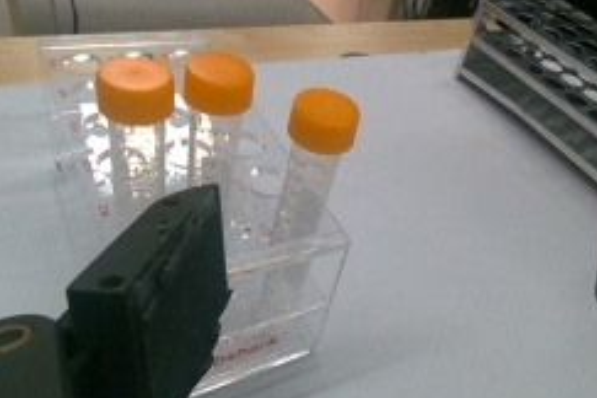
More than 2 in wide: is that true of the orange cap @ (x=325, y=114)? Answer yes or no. no
